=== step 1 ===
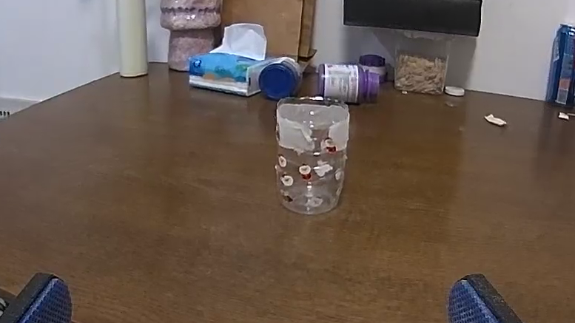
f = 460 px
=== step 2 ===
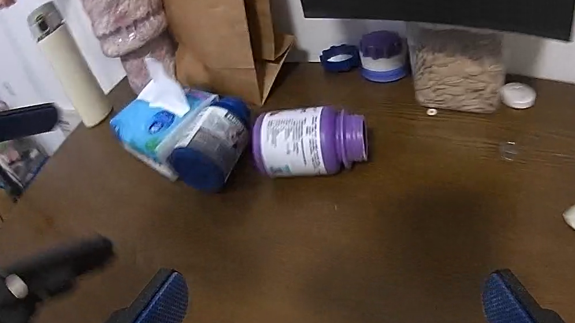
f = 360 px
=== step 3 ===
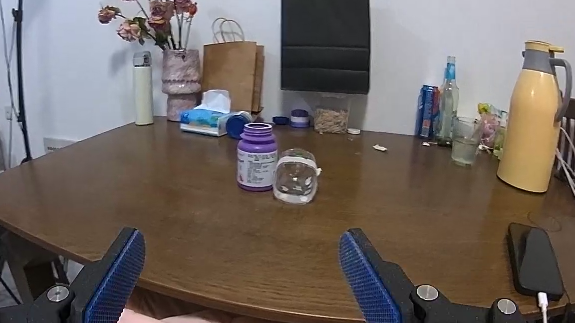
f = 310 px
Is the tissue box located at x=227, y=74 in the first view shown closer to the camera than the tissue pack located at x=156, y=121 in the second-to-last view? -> no
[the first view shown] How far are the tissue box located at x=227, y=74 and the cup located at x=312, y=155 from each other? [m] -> 0.434
